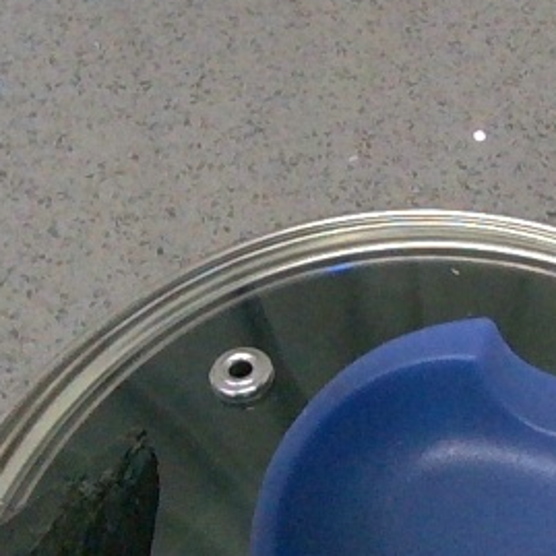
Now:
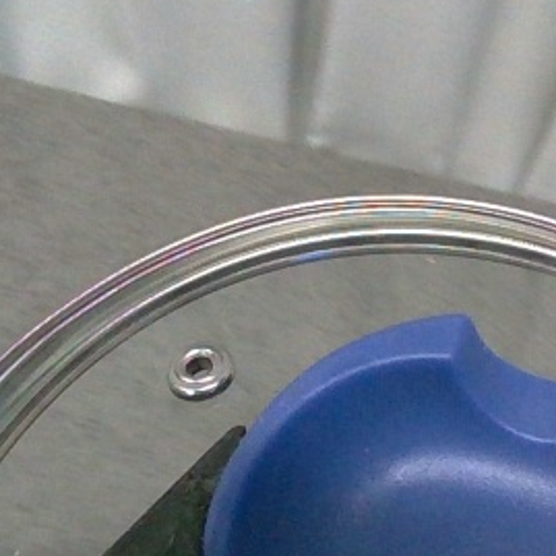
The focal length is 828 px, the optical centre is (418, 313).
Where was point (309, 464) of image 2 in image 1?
moved
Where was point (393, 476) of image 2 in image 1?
moved
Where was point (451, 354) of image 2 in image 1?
moved
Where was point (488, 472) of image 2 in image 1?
moved
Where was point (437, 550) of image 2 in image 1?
moved
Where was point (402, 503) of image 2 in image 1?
moved
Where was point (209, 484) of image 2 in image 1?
on the gripper
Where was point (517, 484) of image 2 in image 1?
moved
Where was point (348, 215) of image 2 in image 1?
moved
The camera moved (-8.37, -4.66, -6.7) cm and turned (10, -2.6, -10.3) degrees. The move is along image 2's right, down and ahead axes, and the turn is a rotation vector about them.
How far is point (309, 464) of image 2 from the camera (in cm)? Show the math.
In image 1: it moved, so can't triangulate
Estimated depth ≈ 8.4 cm
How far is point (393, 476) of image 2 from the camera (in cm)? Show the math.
In image 1: it moved, so can't triangulate
Estimated depth ≈ 8.8 cm
